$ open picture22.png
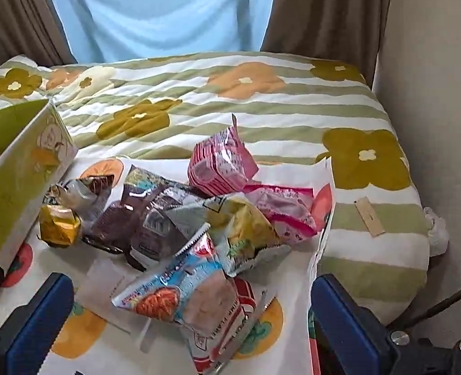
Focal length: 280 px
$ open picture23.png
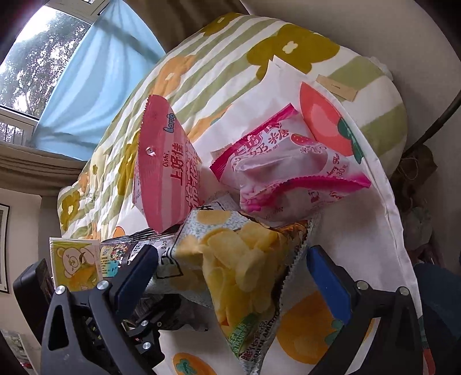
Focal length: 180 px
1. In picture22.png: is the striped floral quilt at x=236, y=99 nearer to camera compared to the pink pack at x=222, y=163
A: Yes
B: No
B
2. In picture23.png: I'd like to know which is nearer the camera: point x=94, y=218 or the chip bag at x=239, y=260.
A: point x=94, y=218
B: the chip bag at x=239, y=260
B
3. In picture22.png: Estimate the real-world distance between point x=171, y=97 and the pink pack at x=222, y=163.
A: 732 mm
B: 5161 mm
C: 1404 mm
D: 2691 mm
A
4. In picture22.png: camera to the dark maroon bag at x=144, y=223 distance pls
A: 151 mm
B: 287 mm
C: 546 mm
B
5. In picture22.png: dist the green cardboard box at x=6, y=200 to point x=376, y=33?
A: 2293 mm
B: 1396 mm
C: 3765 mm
B
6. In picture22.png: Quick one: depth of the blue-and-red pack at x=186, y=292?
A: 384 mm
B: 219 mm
B
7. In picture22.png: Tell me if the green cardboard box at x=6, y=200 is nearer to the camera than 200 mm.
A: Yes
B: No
B
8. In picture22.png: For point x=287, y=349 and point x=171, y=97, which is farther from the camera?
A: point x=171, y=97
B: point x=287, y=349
A
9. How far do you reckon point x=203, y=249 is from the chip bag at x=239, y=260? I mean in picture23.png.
17 mm
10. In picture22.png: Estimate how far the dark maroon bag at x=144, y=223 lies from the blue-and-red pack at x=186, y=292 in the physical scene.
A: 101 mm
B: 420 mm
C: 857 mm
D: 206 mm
A
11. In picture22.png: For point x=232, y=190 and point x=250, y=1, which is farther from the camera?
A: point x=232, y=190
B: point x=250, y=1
B
